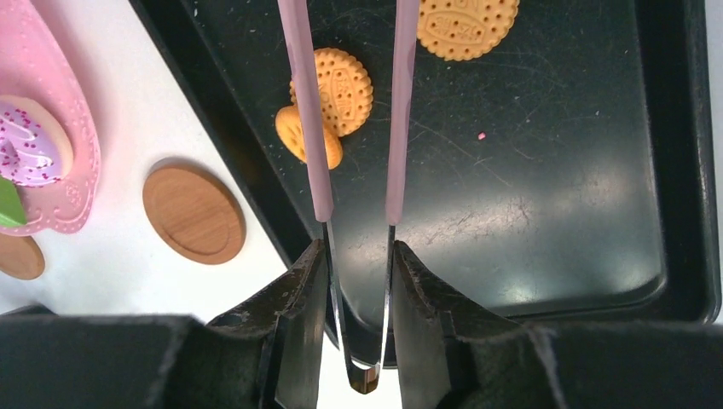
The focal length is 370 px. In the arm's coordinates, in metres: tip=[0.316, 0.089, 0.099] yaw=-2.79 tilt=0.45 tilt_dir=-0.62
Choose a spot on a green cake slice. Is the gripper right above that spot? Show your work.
Green cake slice: at (14, 219)
Spot straight below the gripper: (400, 162)
Offset right in the picture ≈ -0.338 m
Offset up in the picture ≈ -0.084 m
Picture right, in the arm's axes = (cos(yaw), sin(yaw)) = (cos(-2.79), sin(-2.79)) = (-0.939, -0.344)
Picture up, in the arm's axes = (-sin(yaw), cos(yaw)) = (0.344, -0.939)
Move = offset right × picture right + offset up × picture up = -0.338 × (-0.939, -0.344) + (-0.084) × (0.344, -0.939) = (0.288, 0.195) m
Target = tip + move = (0.316, 0.089) + (0.288, 0.195) = (0.604, 0.284) m
Distance to move = √(0.288² + 0.195²) = 0.348 m
Lined up (within 0.02 m)? 0.348 ≥ 0.02, so no
